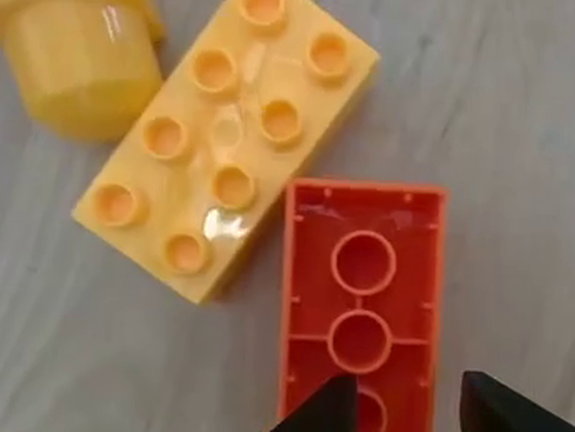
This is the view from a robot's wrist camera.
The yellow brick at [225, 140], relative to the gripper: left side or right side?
Left.
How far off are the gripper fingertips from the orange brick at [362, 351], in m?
0.012 metres.
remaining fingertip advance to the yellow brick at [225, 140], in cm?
1.5 centimetres.
